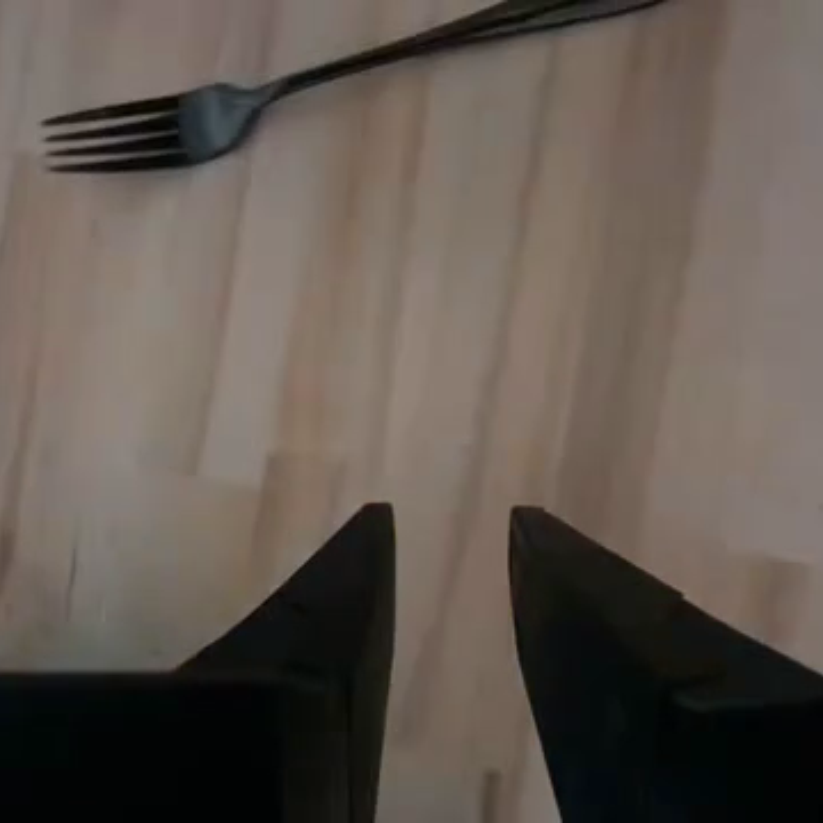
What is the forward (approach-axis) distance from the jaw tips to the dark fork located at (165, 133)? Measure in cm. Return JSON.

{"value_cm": 17.4}

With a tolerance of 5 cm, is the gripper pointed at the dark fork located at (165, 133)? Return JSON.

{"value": false}

